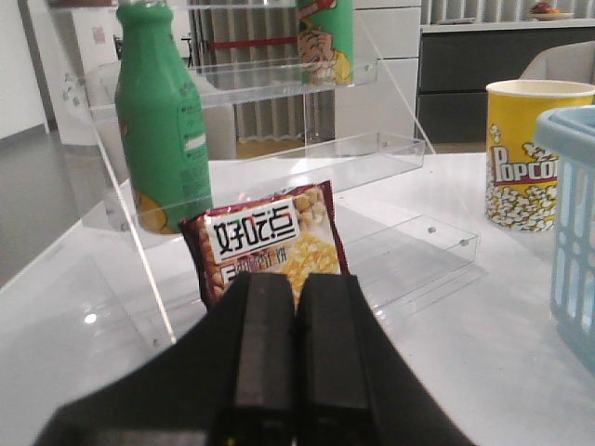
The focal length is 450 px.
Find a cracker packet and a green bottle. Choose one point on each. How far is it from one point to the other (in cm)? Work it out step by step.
Cracker packet: at (284, 232), depth ≈ 38.1 cm
Green bottle: at (158, 99), depth ≈ 34.2 cm
Difference in the image plane ≈ 13.8 cm
Depth difference = 38.1 − 34.2 = 3.9 cm
Distance = √(difference in the image plane² + depth difference²) = √(13.8² + 3.9²) = 14.3 cm
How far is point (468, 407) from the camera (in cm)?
32.9
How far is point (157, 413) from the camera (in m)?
0.062
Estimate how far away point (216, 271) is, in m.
0.349
